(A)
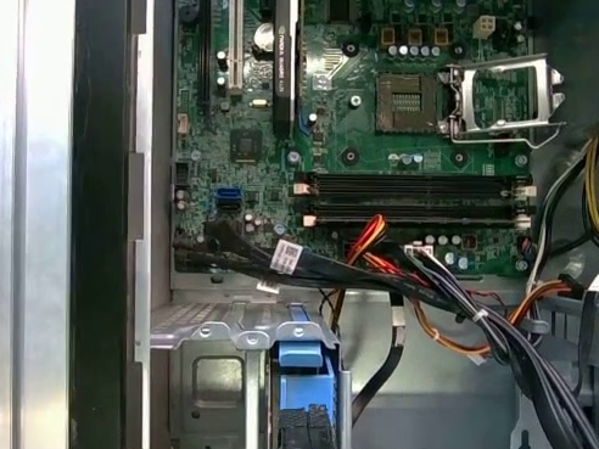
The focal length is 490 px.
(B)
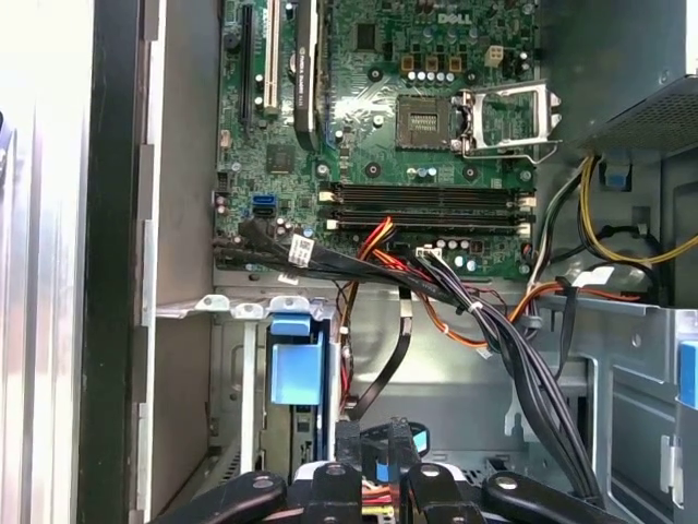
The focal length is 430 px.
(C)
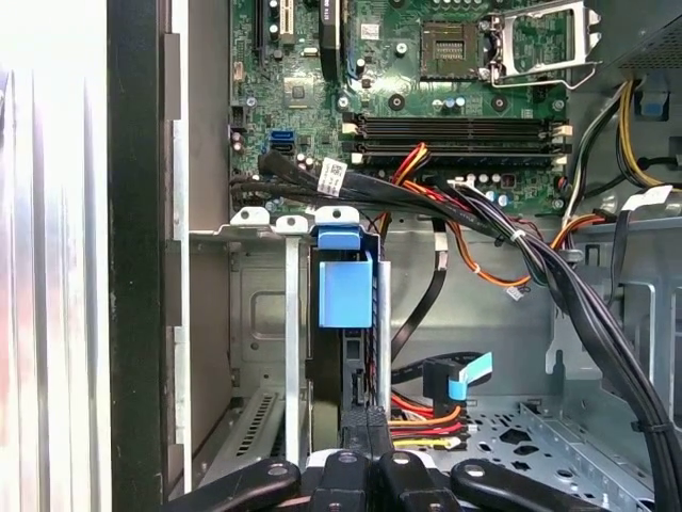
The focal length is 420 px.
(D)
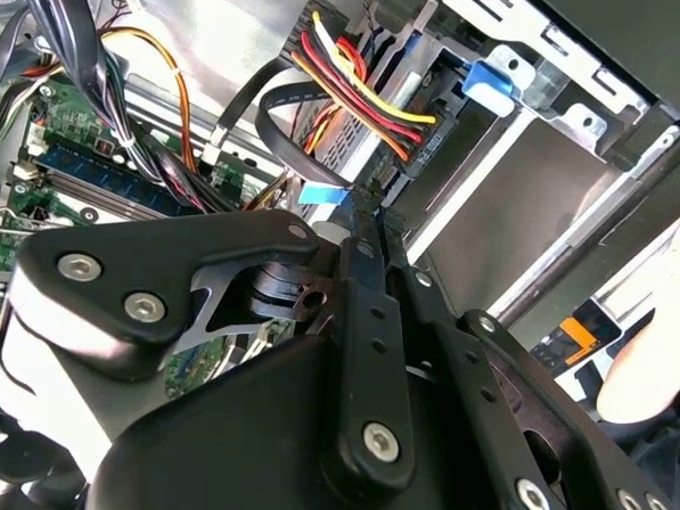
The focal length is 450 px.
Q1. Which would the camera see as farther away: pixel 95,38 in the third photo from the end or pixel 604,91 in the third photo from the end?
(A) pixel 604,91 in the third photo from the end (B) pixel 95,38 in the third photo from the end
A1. (A) pixel 604,91 in the third photo from the end

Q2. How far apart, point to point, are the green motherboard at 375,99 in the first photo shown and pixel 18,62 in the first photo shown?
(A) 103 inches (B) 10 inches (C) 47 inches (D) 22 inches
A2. (B) 10 inches

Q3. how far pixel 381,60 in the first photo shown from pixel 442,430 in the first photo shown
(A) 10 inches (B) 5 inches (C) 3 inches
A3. (A) 10 inches

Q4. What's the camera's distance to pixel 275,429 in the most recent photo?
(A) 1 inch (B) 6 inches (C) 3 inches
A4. (C) 3 inches

